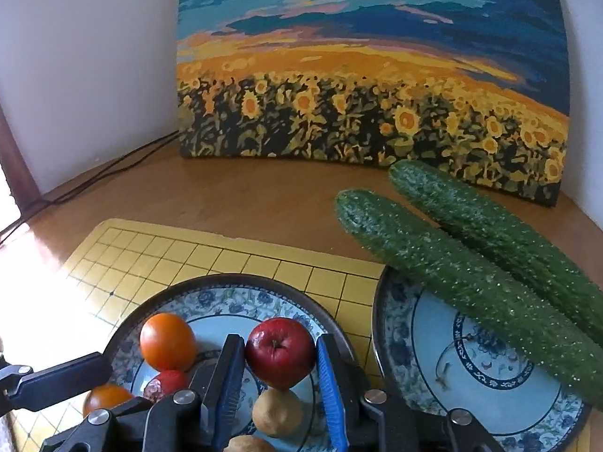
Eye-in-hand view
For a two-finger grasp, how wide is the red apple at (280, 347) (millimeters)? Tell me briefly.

About 28mm, judging by the image.

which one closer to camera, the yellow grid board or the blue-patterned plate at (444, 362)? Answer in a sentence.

The blue-patterned plate sits closer.

